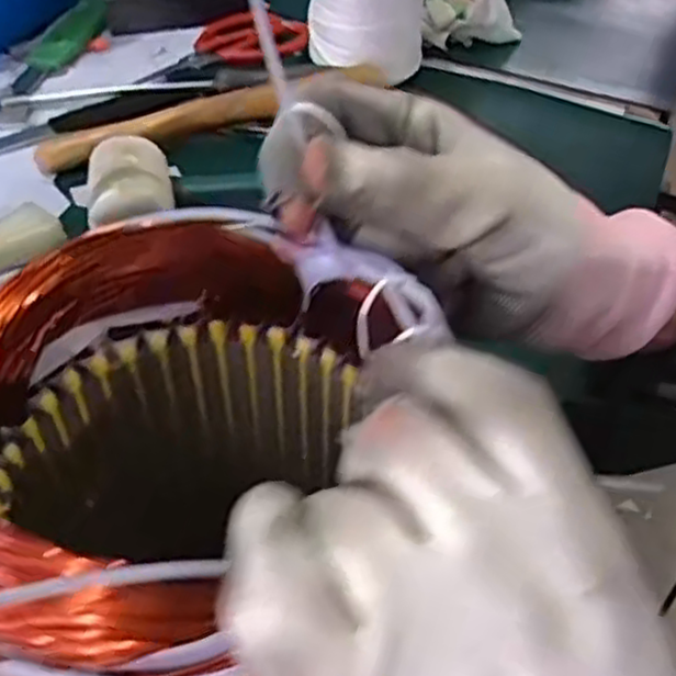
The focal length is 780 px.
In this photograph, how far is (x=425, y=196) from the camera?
0.214 metres

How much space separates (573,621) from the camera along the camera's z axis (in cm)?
14.9

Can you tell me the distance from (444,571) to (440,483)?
0.017 metres

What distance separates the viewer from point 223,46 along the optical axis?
0.657 meters

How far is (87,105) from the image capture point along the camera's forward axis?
587mm

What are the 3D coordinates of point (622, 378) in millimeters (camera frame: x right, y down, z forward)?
(108, 15, 285)

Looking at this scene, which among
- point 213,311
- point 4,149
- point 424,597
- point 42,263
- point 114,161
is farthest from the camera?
point 4,149

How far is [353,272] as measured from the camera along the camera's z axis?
0.745ft

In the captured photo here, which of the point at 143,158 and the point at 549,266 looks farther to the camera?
the point at 143,158

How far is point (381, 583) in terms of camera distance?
0.465 ft

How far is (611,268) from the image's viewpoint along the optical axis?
0.799 ft

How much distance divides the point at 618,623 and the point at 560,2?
807 mm

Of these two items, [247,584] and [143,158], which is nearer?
[247,584]

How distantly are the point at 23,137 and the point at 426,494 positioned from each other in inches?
19.43

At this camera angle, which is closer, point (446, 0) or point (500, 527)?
point (500, 527)

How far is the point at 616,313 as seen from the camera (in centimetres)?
25.8

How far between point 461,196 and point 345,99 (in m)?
0.045

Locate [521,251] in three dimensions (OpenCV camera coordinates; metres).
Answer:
(0.054, -0.025, 0.226)

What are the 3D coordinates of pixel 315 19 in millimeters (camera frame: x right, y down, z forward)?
(-15, -242, 617)

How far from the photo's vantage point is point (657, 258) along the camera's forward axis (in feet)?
0.831

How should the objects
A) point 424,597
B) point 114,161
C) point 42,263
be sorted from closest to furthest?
point 424,597 → point 42,263 → point 114,161

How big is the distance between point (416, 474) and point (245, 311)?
109mm

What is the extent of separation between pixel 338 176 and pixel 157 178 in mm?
292
